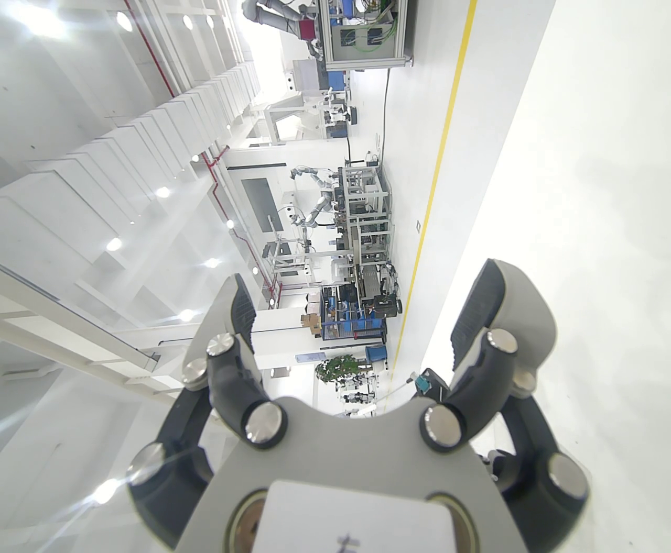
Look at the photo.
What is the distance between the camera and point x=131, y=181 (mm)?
3839
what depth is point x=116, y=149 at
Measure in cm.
354
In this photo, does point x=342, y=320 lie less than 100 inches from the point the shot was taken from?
no
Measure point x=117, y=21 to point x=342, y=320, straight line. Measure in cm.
698
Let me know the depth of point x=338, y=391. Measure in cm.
697
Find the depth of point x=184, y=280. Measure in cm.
554
